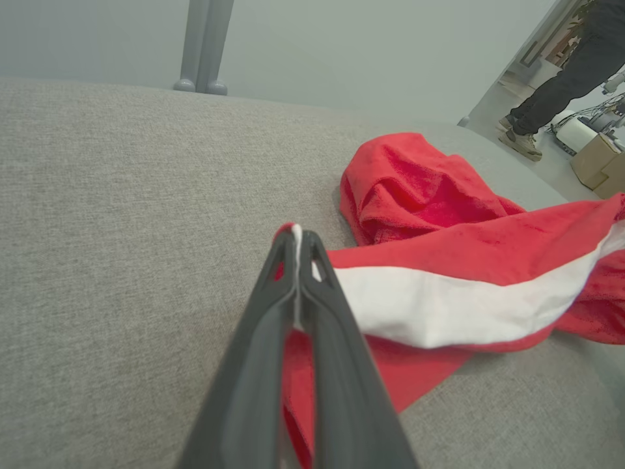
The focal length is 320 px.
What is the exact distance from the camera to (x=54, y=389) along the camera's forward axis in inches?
3.97

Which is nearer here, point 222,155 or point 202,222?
point 202,222

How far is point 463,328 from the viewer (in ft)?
0.528

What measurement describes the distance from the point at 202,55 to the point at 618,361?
0.668 metres

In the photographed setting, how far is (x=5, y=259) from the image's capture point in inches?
4.69

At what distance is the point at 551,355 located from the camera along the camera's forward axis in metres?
0.226

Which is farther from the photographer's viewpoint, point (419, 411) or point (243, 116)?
point (243, 116)

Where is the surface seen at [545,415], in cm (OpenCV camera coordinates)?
(13.4, 10.5, 19.0)

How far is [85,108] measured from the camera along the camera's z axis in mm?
208

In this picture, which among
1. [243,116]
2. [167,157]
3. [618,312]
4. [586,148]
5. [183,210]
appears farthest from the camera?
[586,148]

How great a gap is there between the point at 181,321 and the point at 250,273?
4.2 cm

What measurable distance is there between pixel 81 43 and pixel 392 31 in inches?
24.78

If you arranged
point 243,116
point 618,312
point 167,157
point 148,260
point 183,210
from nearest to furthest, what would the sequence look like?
point 148,260, point 183,210, point 167,157, point 618,312, point 243,116

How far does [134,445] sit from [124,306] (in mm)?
52

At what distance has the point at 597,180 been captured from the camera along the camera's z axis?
2036 millimetres

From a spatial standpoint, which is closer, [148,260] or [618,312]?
[148,260]

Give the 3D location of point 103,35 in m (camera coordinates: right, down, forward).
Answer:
(-0.309, -0.297, 0.431)

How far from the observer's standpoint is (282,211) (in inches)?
8.14

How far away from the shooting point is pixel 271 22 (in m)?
0.561

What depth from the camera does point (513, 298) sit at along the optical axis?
182mm

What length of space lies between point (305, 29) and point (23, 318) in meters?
0.666

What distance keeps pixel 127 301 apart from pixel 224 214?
73mm

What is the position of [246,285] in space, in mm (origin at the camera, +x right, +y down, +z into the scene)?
(-33, 25, 159)
